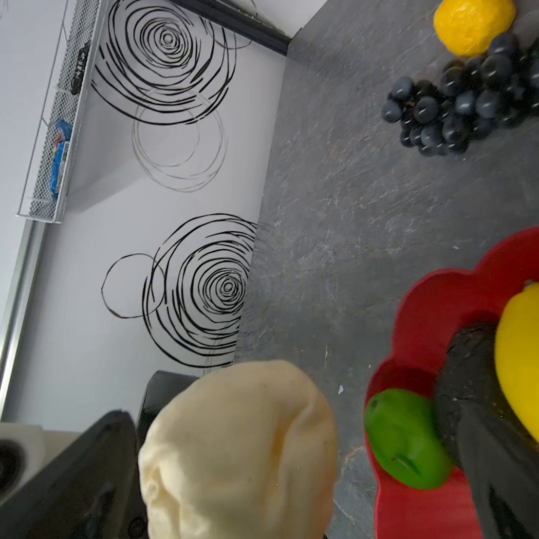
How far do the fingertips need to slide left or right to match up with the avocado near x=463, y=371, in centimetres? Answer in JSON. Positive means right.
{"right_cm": 9.6}
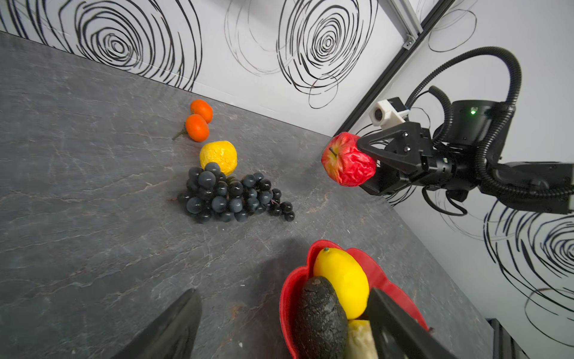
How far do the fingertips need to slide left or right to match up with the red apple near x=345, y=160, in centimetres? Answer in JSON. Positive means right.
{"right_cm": 8.2}
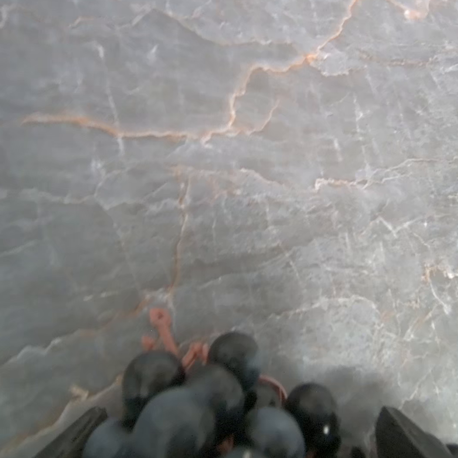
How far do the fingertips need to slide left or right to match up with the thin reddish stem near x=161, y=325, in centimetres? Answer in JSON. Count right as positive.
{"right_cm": -3.2}
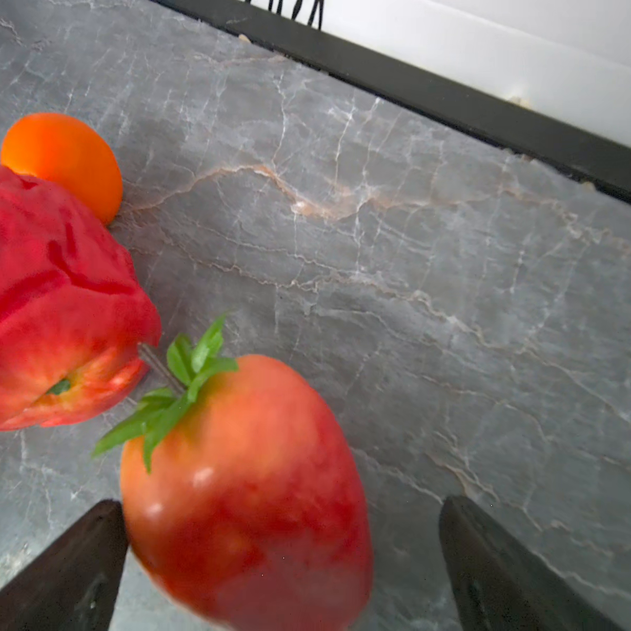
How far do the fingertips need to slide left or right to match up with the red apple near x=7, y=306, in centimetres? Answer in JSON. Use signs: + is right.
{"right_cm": -6.8}
